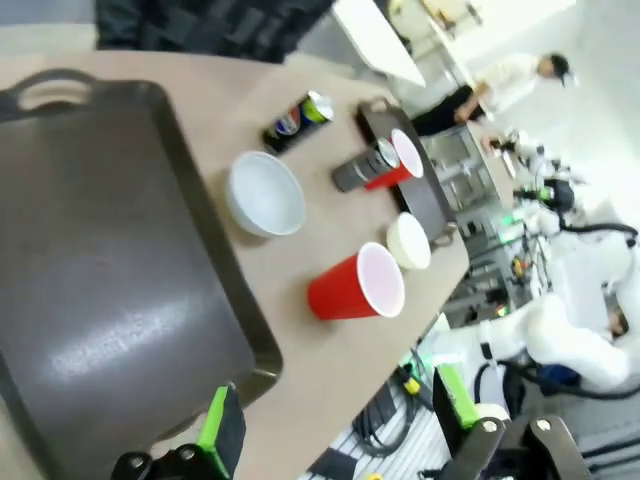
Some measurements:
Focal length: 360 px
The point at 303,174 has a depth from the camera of 0.59m.
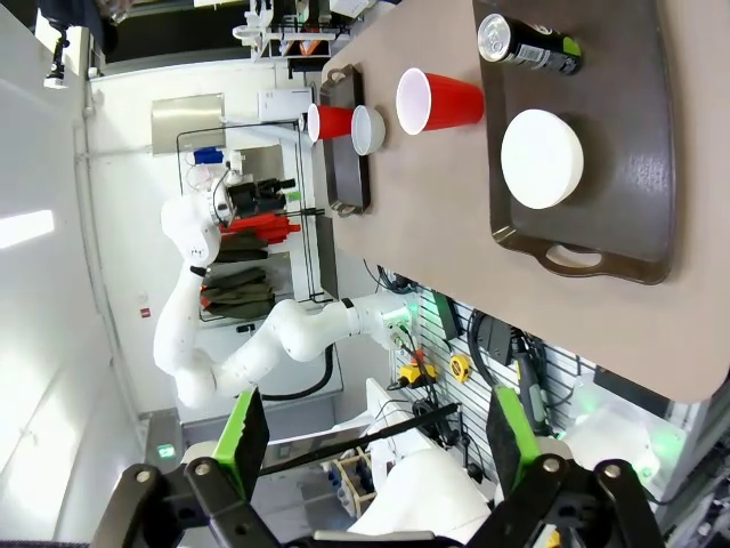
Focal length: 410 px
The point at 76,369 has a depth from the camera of 2.89m.
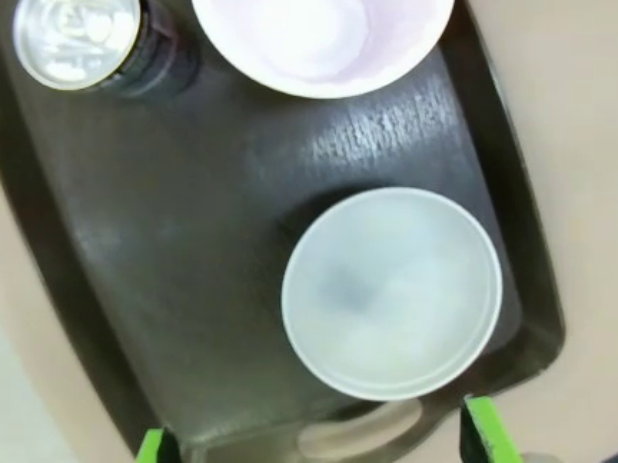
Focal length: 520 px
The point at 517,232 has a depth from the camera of 0.31m.
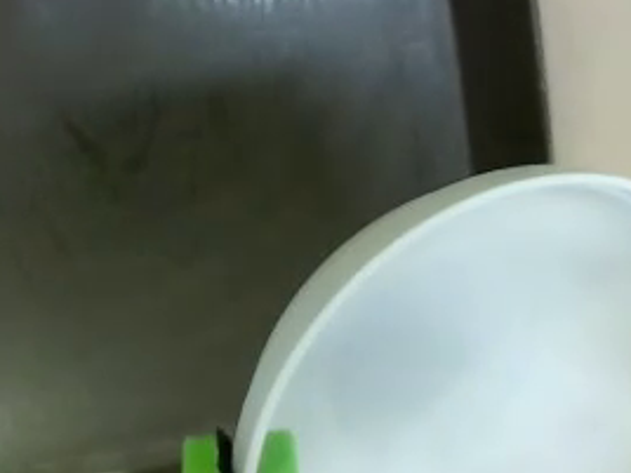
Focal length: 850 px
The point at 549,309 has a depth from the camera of 0.16m.
